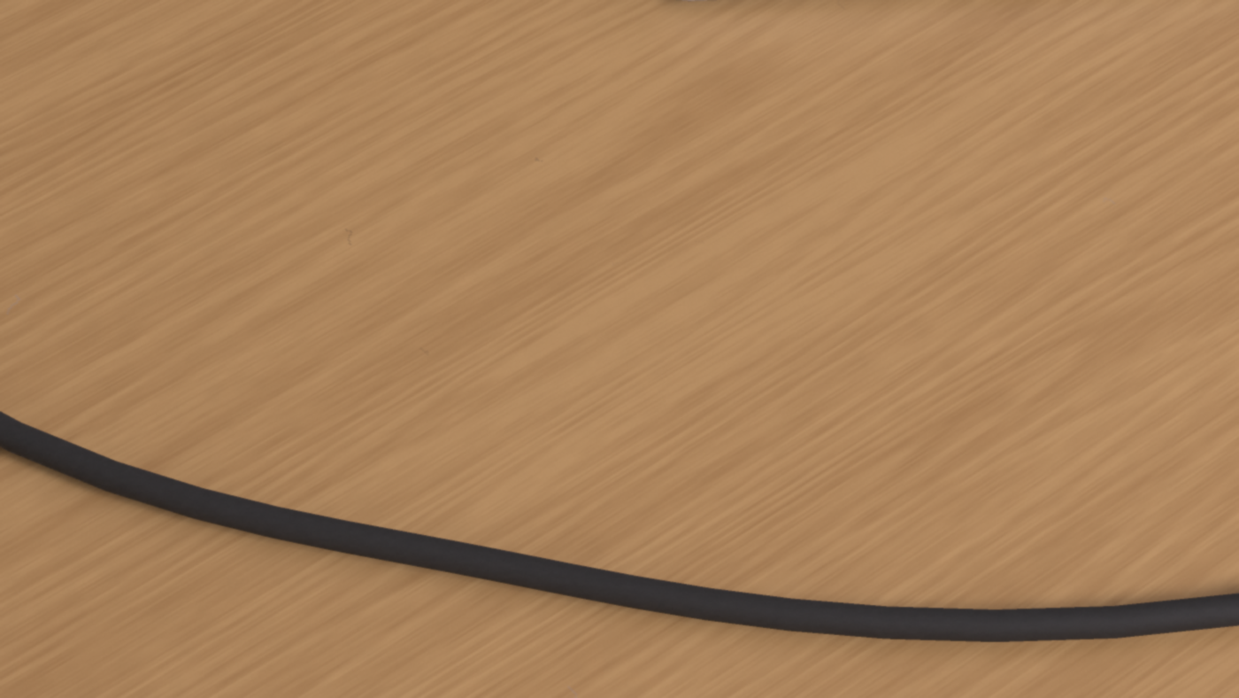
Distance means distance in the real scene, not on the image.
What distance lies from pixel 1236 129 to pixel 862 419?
92mm

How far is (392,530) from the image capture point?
21.36 inches

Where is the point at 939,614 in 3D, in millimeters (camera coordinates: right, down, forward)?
(47, 39, 536)

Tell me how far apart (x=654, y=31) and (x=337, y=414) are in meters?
0.099

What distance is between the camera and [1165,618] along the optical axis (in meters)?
0.537

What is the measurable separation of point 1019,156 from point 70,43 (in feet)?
0.520

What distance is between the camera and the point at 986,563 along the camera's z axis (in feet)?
1.798

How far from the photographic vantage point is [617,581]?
1.762 feet

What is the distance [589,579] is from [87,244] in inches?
4.13

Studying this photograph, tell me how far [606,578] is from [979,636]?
5.5cm

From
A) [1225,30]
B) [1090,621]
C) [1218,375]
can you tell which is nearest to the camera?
[1090,621]

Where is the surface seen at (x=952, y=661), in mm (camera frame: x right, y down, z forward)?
(49, 45, 536)

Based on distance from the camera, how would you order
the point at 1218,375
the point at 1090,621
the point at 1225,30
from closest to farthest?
the point at 1090,621
the point at 1218,375
the point at 1225,30

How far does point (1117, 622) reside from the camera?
1.760 feet

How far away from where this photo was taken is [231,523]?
21.42 inches

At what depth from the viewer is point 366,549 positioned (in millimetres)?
541

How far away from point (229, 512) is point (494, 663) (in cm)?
4.6

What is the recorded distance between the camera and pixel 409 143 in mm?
600

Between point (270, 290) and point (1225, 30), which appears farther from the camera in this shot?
point (1225, 30)

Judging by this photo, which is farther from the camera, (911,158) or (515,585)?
(911,158)

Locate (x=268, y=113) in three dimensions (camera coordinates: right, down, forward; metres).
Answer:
(-0.058, -0.039, 0.604)

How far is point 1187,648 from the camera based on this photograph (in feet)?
1.769
